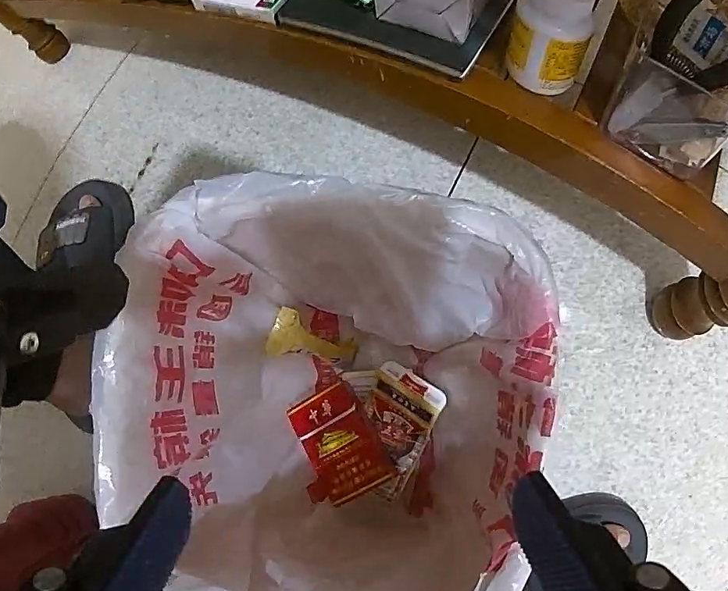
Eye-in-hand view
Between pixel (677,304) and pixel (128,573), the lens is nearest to pixel (128,573).
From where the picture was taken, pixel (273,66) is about 52.8 cm away.
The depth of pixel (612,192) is 30.0 cm.
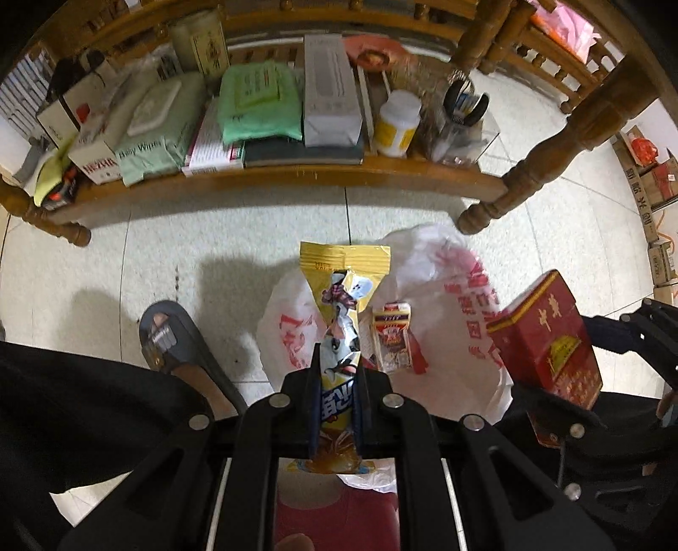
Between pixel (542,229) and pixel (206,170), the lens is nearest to pixel (206,170).
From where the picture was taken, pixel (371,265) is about 10.9 cm away.
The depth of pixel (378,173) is 31.2 cm.
